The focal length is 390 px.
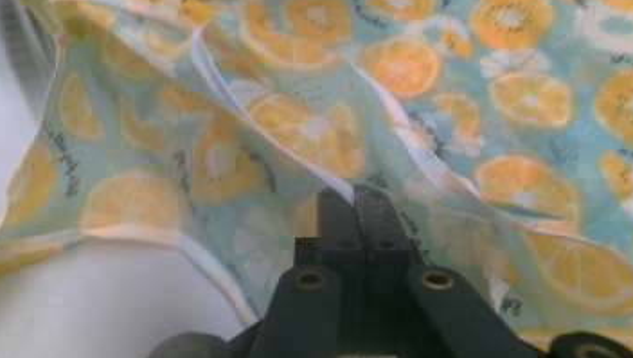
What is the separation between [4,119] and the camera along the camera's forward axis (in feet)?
0.778

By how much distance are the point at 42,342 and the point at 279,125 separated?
0.443 ft

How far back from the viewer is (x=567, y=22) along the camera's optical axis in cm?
24.6

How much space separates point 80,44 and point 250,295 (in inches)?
5.53

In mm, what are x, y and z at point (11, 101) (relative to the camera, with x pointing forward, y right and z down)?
(246, -193, -49)

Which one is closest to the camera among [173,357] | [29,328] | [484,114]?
[173,357]

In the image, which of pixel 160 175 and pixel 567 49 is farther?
pixel 567 49

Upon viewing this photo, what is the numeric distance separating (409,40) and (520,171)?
0.112 metres

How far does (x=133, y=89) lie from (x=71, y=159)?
0.044 metres

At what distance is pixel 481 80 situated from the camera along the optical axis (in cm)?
24.1

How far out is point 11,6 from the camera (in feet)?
0.981

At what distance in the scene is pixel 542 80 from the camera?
237mm

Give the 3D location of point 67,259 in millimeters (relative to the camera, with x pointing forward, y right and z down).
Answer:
(180, -117, 38)

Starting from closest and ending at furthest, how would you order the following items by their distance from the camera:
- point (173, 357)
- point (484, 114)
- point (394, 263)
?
point (173, 357), point (394, 263), point (484, 114)

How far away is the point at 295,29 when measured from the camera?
25.1cm

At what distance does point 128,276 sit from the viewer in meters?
0.174

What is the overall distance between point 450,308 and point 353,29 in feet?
0.751

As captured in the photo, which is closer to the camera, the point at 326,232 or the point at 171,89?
the point at 326,232

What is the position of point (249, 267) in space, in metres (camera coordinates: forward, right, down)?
(0.166, -0.029, 0.038)

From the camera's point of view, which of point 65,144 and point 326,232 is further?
point 65,144

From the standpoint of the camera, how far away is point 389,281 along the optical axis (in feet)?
0.259

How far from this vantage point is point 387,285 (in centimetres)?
7.9
